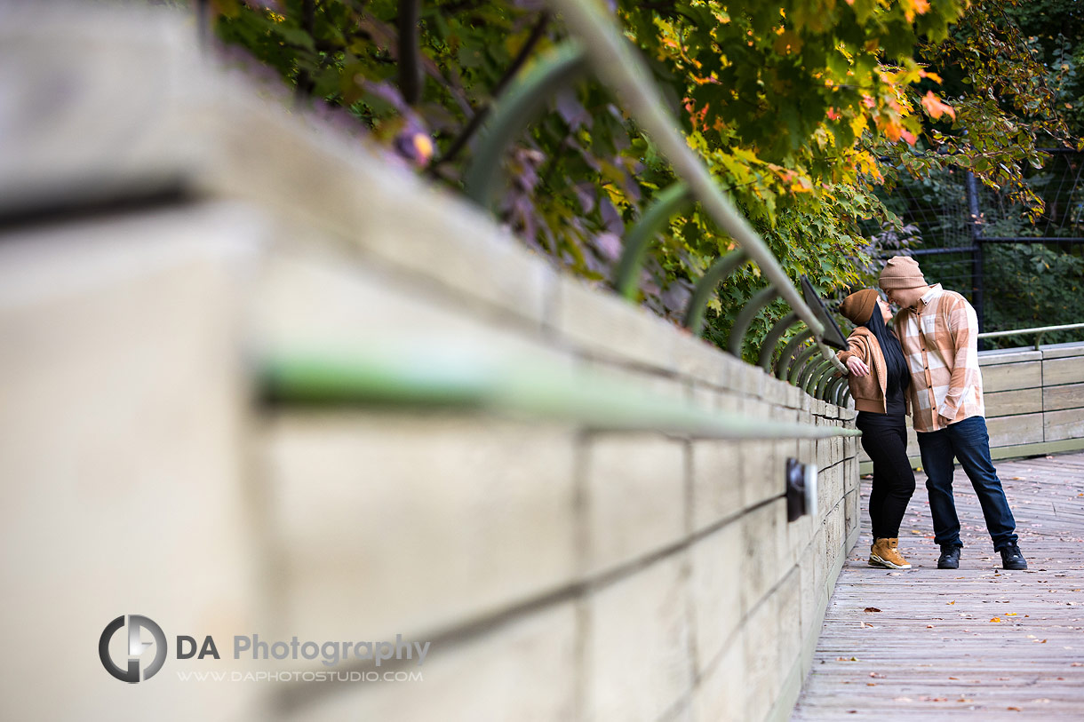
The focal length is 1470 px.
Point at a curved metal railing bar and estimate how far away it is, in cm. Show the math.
Pixel: (521, 114)
Opposite edges: (466, 192), (575, 40)
Size in pixels = √((575 − 466)² + (192 − 40)²) = 187 px
Physical size ≈ 39.2 cm
Depth = focal length × physical size / size in pixels = 1470 × 39.2 / 187 = 308.1 cm
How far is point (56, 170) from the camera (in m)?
2.559
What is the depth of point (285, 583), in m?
2.562
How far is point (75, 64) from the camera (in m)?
2.562
